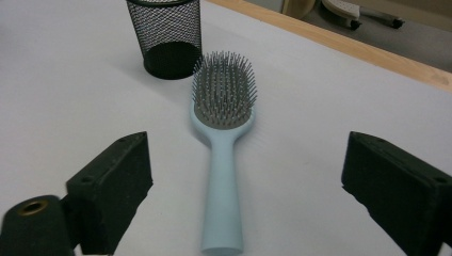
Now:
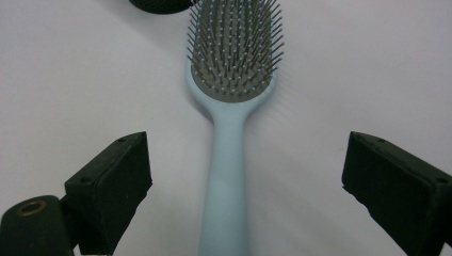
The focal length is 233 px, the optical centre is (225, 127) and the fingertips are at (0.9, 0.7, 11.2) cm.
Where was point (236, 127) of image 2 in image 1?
[227, 147]
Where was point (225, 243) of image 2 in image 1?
[223, 230]
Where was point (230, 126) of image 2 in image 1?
[223, 146]
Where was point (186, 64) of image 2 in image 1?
[190, 106]
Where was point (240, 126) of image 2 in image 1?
[230, 146]
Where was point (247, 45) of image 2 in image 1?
[233, 90]
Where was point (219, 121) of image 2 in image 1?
[214, 143]
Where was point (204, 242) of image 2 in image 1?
[205, 235]
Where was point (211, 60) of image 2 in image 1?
[209, 99]
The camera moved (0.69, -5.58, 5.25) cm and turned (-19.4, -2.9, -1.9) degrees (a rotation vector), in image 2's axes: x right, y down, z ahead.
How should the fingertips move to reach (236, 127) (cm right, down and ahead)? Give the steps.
In image 1: (227, 147)
Lens distortion: small
Without the rotation = (227, 147) rotated by (19.4, 2.9, 1.9) degrees = (240, 67)
Shift in y = 67 - 127 = -60 px
Pixels from centre = 67 - 127 = -60 px
Depth = (focal length * move down - pixels from centre * move ahead) / shift = (233 * (-5.58) - (-60) * 5.25) / (-60) = (-1300.14 - (-315)) / (-60) = -985.14 / (-60) = 16.4 cm
Right of the camera = (x - centre x) * depth / focal length = (236 - 225) * 16.4 / 233 = 0.8 cm
Down from the camera = (y - centre y) * depth / focal length = (127 - 127) * 16.4 / 233 = 0.0 cm
Offset = (right, down, depth) - fingertips = (0.8, 0.0, 16.4) - (0.9, 0.7, 11.2) = (-0.1, -0.7, 5.2) cm
Would closing now pinch that exact spot? no
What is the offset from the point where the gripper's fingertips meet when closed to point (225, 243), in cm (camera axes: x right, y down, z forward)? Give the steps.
In image 1: (223, 230)
Lens distortion: small
Without the rotation = (223, 230) rotated by (19.4, 2.9, 1.9) degrees = (233, 145)
Shift in y = 145 - 243 = -98 px
Pixels from centre = 145 - 127 = 18 px
Depth = (focal length * move down - pixels from centre * move ahead) / shift = (233 * (-5.58) - 18 * 5.25) / (-98) = (-1300.14 - 94.5) / (-98) = -1394.64 / (-98) = 14.2 cm
Right of the camera = (x - centre x) * depth / focal length = (225 - 225) * 14.2 / 233 = 0.0 cm
Down from the camera = (y - centre y) * depth / focal length = (243 - 127) * 14.2 / 233 = 7.1 cm
Offset = (right, down, depth) - fingertips = (0.0, 7.1, 14.2) - (0.9, 0.7, 11.2) = (-0.9, 6.4, 3.0) cm
Would closing now pinch that exact spot? no
